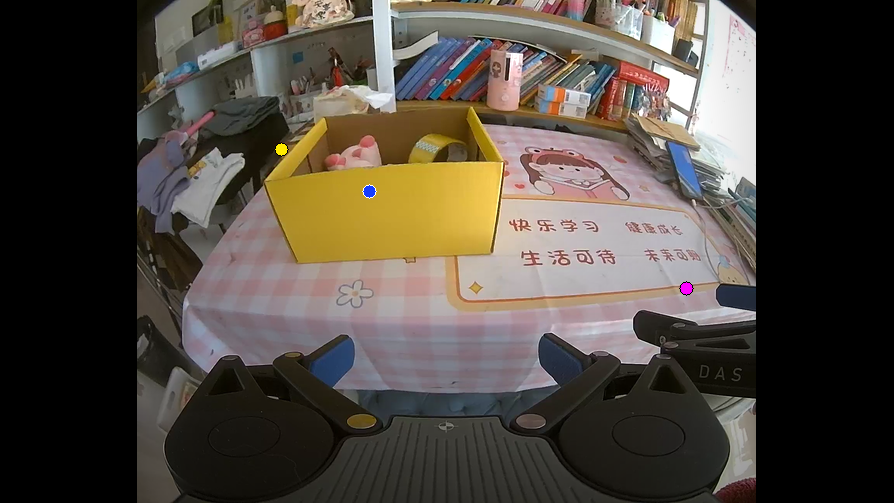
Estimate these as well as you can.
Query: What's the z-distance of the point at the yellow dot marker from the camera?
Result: 50.0 cm
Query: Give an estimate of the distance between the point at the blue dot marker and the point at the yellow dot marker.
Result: 40.3 cm
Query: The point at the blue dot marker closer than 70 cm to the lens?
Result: yes
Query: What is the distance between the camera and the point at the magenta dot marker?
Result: 30.4 cm
